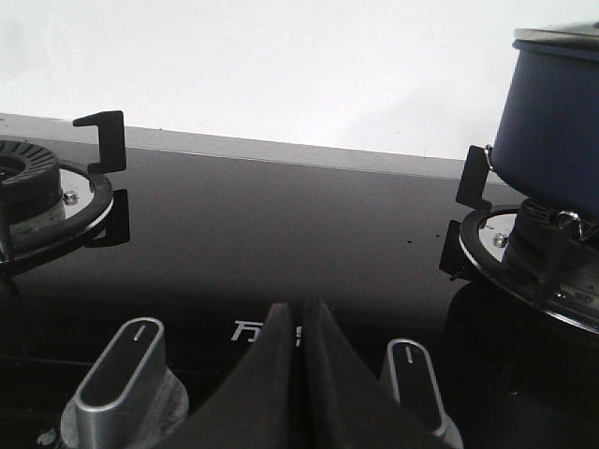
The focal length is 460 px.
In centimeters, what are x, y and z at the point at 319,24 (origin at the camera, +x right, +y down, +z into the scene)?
(2.2, -19.9, 51.0)

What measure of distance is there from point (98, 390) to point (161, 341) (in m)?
0.03

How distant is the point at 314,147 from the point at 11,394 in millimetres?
422

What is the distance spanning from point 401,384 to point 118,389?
8.5cm

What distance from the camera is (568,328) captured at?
26.6 cm

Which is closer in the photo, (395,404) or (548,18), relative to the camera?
(395,404)

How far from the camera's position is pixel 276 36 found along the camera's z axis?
51.6 centimetres

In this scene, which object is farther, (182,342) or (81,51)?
(81,51)

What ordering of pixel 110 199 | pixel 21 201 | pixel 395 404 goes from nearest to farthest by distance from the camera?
pixel 395 404, pixel 21 201, pixel 110 199

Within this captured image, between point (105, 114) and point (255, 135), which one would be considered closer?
point (105, 114)

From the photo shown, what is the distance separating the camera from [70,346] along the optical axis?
21.5cm

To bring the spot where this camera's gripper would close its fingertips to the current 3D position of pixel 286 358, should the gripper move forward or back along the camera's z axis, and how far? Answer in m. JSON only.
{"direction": "back", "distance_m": 0.030}

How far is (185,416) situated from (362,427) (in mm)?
114

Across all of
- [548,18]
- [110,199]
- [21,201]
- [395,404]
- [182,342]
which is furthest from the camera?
[548,18]

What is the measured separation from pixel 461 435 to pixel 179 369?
124mm

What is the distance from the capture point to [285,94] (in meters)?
0.54

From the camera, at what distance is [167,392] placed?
16.6 cm

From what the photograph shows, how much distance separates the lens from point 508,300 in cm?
28.7

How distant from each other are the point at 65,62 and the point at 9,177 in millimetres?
267

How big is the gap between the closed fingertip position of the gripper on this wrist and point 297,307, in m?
0.15

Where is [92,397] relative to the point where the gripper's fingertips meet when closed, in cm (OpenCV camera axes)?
(-6.0, 2.3, 2.0)

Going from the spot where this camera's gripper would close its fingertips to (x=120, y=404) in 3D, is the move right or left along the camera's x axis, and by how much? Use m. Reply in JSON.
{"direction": "left", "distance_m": 0.052}

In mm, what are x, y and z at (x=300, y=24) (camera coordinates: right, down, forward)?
(1, -199, 510)

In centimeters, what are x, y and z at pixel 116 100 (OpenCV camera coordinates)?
(-21.7, -12.4, 54.8)

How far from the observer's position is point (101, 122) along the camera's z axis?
1.177ft

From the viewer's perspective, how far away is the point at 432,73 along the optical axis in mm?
528

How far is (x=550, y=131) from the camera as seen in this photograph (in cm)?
25.8
